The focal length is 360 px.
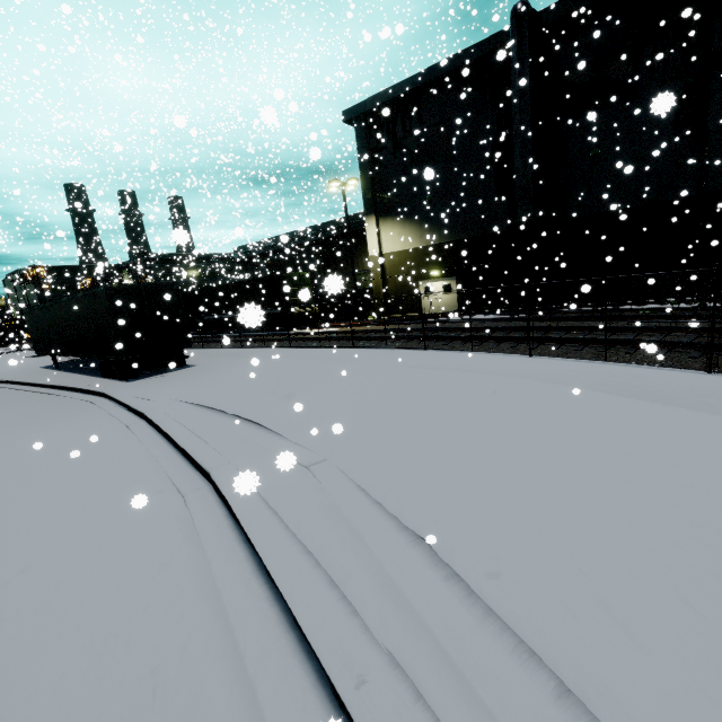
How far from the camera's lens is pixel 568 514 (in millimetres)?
3482

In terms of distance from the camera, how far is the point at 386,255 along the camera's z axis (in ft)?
95.4

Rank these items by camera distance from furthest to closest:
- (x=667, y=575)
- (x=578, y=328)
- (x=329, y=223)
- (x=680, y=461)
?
(x=329, y=223) > (x=578, y=328) > (x=680, y=461) > (x=667, y=575)

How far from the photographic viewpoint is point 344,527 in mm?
3736

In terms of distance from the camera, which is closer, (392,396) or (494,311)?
(392,396)

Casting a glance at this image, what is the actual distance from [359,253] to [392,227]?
5.08 m

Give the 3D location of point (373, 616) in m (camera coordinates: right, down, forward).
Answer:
(0.10, 1.90, 2.68)

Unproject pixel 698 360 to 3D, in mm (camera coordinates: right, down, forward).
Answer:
(7561, -13, 8078)

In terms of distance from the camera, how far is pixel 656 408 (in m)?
5.61

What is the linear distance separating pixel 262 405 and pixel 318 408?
1.63 metres

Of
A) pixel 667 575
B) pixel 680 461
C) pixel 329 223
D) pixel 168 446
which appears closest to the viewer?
pixel 667 575

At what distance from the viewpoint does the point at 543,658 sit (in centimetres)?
224

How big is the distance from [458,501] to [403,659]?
1.79m

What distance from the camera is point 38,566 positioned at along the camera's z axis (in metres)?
4.11

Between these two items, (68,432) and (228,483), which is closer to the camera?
(228,483)

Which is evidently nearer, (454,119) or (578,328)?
(578,328)

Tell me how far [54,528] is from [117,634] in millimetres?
2690

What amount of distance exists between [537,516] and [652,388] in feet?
18.6

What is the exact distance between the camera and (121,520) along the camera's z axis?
4852 millimetres

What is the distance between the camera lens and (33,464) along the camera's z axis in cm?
735

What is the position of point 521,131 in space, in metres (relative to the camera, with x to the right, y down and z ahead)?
(8.95, -12.79, 20.11)

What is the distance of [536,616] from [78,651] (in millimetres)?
3650

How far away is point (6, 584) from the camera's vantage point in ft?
12.8
